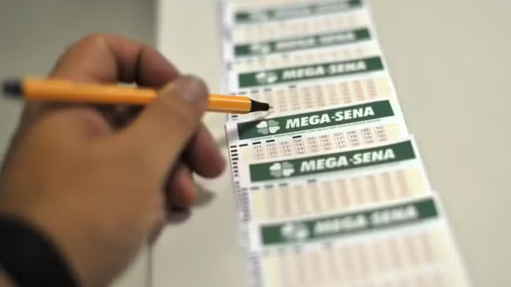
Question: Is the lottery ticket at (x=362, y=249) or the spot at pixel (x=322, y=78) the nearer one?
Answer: lottery ticket at (x=362, y=249)

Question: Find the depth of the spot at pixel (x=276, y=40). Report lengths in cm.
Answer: 45.2

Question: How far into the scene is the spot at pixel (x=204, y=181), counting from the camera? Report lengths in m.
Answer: 0.401

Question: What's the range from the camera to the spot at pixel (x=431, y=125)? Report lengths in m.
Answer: 0.408

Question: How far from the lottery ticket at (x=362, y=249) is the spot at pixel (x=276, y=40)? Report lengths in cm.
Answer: 13.2

